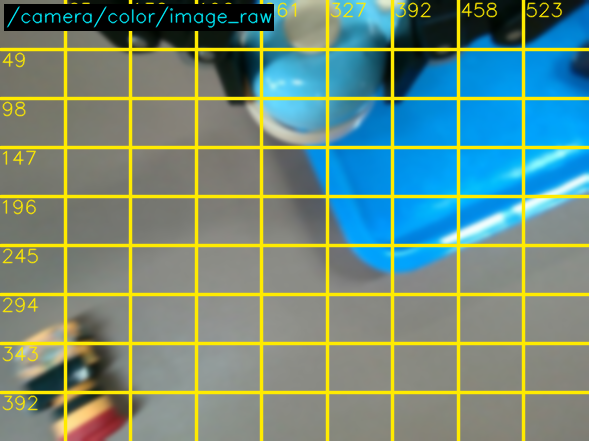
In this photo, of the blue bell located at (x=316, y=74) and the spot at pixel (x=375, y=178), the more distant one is the spot at pixel (x=375, y=178).
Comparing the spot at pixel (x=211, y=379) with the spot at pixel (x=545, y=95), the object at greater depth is the spot at pixel (x=545, y=95).
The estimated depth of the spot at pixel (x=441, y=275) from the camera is 0.265 m.
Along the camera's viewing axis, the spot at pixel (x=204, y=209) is 0.266 m out.
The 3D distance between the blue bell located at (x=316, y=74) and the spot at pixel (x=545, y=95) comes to 0.256 m.
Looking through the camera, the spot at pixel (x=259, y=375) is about 0.248 m away.
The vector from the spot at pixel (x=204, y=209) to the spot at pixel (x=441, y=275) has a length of 0.183 m.
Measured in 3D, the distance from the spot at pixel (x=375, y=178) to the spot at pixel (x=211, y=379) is 0.187 m.
